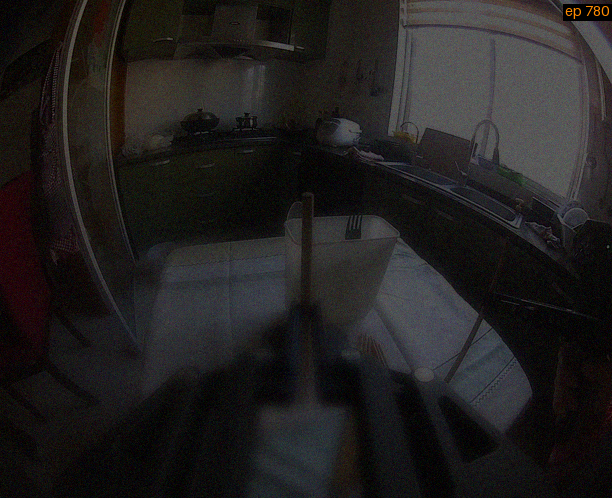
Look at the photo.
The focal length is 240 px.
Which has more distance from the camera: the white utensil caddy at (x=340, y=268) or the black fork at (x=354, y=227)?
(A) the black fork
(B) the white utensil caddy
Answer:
A
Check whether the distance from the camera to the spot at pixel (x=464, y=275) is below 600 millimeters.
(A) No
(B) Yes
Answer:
A
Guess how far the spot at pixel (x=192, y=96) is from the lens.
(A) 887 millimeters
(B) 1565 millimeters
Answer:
B
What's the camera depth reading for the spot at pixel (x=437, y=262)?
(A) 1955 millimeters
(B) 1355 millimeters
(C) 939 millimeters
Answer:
C
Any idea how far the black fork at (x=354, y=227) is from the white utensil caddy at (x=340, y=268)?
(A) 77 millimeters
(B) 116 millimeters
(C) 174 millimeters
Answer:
A
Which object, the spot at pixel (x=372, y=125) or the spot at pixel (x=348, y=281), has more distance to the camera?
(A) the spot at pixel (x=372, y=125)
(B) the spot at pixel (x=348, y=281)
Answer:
A
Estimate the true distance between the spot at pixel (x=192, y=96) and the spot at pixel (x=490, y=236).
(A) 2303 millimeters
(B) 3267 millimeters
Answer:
A
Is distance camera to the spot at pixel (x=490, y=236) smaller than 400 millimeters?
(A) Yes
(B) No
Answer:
B
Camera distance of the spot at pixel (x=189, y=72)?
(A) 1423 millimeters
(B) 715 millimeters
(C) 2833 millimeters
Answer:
A
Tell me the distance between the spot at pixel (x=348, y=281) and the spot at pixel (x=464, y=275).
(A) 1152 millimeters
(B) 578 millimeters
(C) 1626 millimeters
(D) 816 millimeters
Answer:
D
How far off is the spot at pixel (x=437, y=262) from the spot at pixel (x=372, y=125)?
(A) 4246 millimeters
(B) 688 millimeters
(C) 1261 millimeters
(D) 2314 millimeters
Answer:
C
